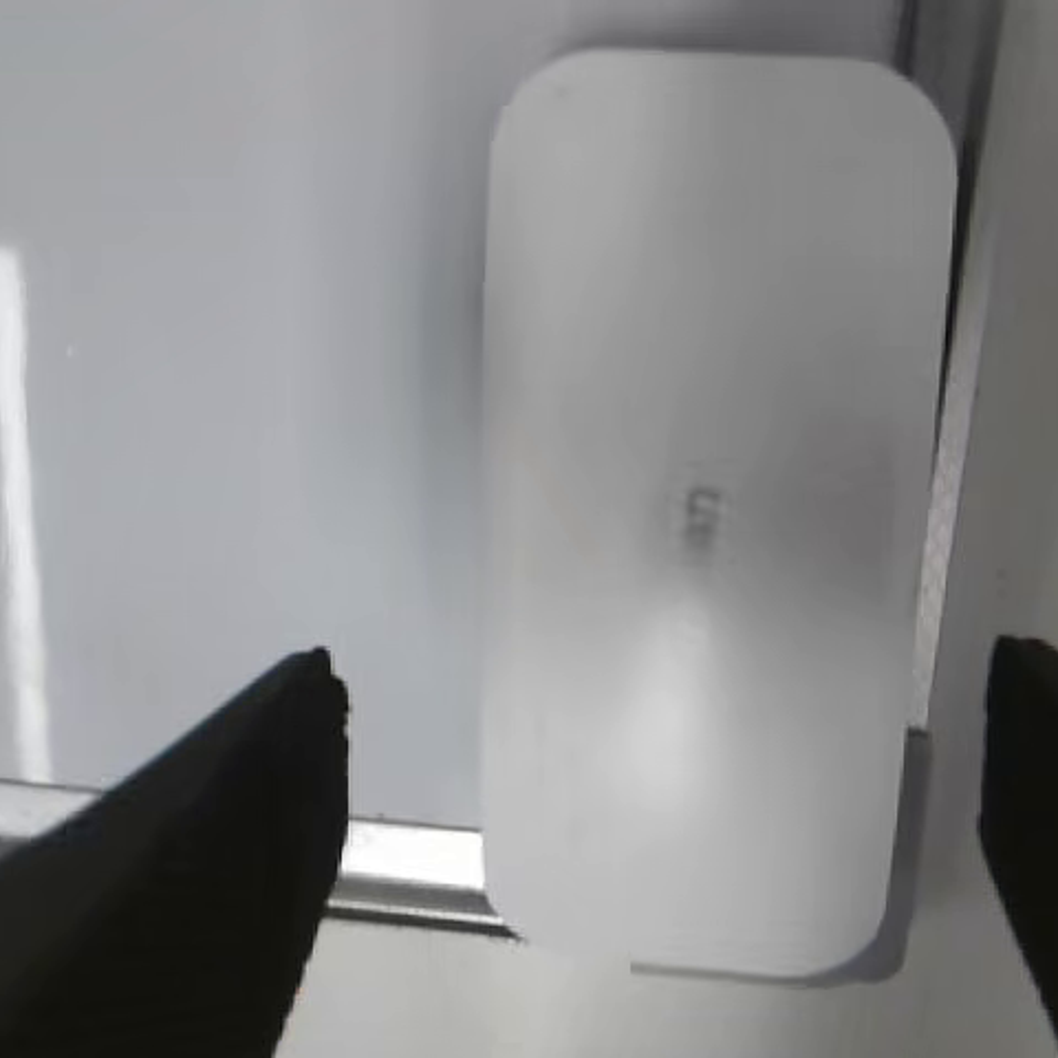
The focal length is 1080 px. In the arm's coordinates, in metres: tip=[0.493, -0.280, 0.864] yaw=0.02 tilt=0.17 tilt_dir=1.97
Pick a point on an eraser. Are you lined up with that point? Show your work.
Eraser: at (710, 508)
Going straight down, the gripper lands at: (671, 595)
Error right in the picture: about 0.005 m
Error up in the picture: about 0.013 m
Picture right, in the arm's axes = (cos(yaw), sin(yaw)) = (cos(0.02), sin(0.02)) = (1.000, 0.020)
Picture up, in the arm's axes = (-sin(yaw), cos(yaw)) = (-0.020, 1.000)
Move = error right * picture right + error up * picture up = 0.005 * (1.000, 0.020) + 0.013 * (-0.020, 1.000) = (0.005, 0.013) m
Goal = tip + move = (0.493, -0.280) + (0.005, 0.013) = (0.498, -0.267) m
Length of the move = sqrt(0.005^2 + 0.013^2) = 0.014 m
Lined up (within 0.02 m)? 0.014 < 0.02, so yes
